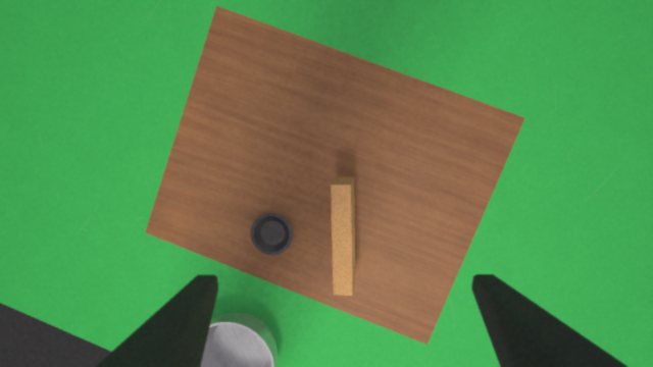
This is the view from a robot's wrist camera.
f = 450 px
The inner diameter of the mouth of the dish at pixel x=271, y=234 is 4.5 centimetres.
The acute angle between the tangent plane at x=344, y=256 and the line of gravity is 90 deg.
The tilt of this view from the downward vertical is 9 deg.
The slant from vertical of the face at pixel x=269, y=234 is 90 deg.
